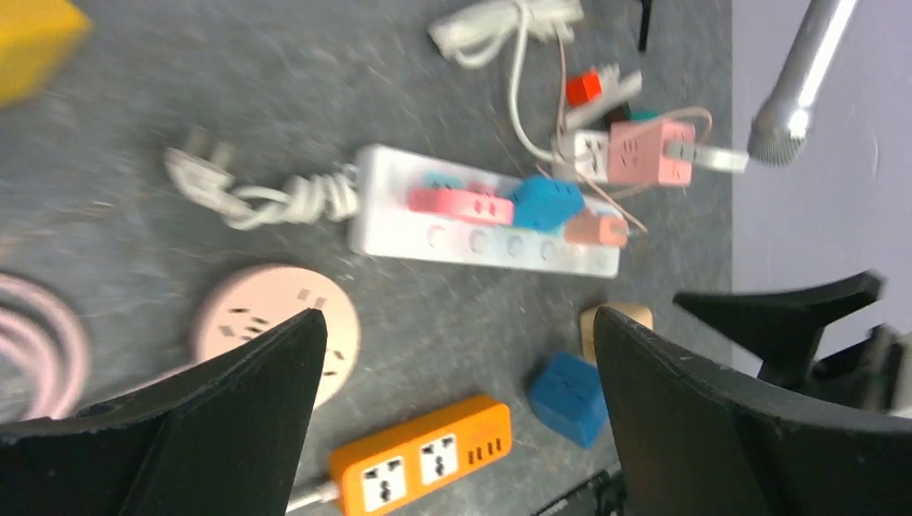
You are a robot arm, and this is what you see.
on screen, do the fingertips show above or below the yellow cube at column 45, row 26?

Below.

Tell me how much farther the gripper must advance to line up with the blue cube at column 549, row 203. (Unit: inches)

7.5 in.

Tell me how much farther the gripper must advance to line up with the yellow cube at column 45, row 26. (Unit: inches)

5.0 in.

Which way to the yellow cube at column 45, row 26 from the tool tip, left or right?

Left.

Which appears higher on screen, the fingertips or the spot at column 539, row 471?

The fingertips.

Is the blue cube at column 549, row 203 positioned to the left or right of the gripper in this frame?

Right.

